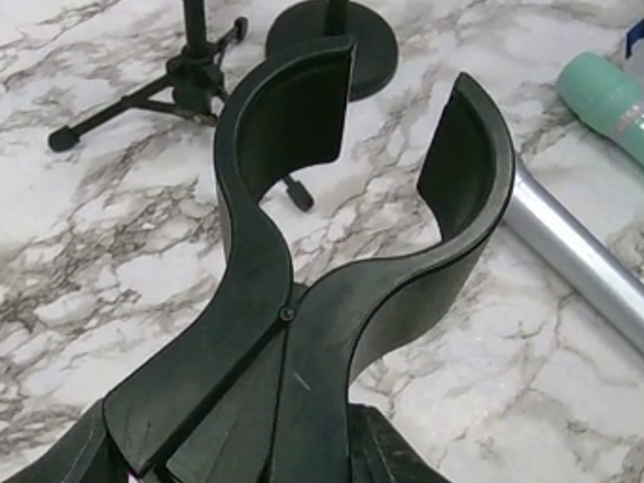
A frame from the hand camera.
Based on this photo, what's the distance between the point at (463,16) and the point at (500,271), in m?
That's roughly 0.266 metres.
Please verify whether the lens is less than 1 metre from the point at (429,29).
Yes
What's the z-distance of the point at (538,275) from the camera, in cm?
53.3 centimetres or so.
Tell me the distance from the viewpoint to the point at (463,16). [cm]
Its depth is about 68.3 centimetres.
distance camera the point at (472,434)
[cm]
Looks like 45.9 centimetres.
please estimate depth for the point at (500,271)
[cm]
Estimated at 53.1 centimetres.
